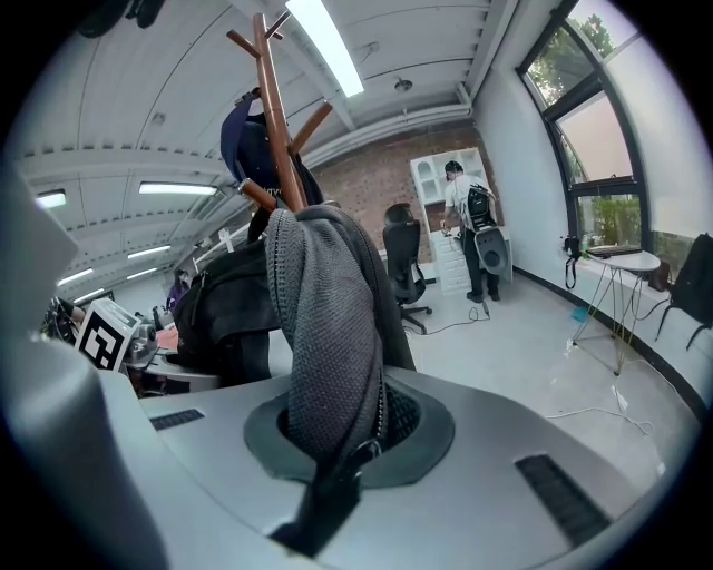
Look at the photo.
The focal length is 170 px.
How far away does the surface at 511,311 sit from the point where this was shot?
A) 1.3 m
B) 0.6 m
A)
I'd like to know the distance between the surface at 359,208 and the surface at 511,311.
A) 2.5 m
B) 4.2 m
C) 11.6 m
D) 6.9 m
A)
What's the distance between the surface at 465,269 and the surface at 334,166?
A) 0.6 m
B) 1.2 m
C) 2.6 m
C)
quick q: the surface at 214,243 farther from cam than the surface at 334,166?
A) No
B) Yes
B)
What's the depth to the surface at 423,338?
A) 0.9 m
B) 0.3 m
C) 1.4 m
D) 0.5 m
C)
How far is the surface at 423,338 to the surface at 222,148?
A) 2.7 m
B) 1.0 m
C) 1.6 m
C)
